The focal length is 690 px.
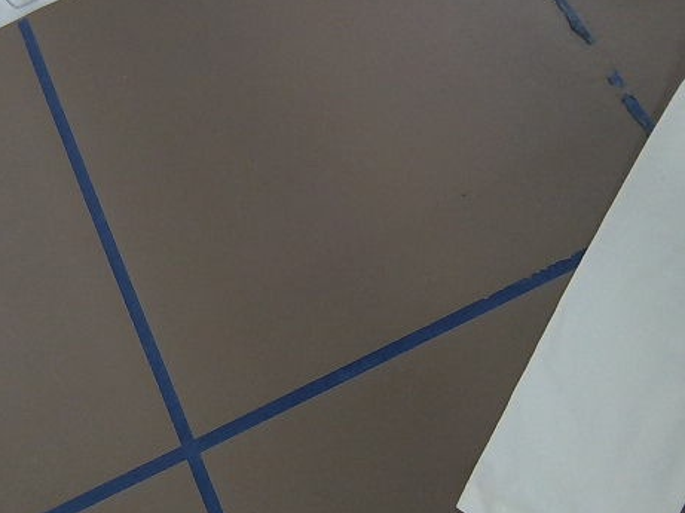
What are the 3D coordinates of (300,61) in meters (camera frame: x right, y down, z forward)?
(-0.034, -0.158, 0.561)

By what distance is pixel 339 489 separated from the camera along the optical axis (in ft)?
1.534

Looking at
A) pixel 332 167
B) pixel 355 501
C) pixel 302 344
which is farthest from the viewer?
pixel 332 167

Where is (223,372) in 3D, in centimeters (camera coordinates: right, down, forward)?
(-8.6, 8.4, 49.5)

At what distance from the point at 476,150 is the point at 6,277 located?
1.230ft

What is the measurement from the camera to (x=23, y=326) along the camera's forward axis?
0.514m

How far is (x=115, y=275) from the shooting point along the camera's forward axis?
0.521 m

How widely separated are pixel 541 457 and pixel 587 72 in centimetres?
29.0

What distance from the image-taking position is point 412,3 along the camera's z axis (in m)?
0.568

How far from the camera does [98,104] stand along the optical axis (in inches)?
22.16

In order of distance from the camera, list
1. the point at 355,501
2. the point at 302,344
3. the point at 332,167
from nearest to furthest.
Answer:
the point at 355,501 → the point at 302,344 → the point at 332,167

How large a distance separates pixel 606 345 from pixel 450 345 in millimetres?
105

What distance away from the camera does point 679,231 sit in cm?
50.1

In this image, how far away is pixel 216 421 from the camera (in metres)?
0.486

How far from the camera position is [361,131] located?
540mm

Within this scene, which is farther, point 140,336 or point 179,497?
point 140,336

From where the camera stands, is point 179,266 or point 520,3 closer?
point 179,266

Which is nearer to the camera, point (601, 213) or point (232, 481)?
point (232, 481)

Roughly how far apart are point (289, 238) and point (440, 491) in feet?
0.681

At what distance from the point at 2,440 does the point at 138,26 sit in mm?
351

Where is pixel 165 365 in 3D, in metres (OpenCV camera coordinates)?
(-0.129, 0.079, 0.499)

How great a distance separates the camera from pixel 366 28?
0.565 m

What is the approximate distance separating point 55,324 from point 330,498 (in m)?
0.241
